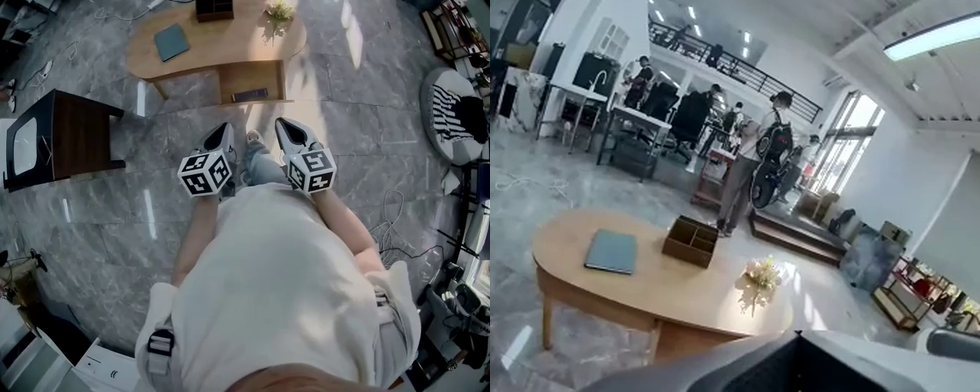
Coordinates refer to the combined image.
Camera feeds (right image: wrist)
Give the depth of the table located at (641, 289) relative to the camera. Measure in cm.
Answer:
60.3 cm, roughly.
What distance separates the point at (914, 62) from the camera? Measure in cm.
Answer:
169.0 cm from the camera.
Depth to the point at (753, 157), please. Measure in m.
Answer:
It's 2.047 m away.
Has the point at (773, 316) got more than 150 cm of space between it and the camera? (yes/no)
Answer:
no
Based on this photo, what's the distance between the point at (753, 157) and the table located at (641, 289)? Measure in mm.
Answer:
They're about 1649 mm apart.
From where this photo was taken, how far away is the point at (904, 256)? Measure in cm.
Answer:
I'd estimate 215.7 cm.
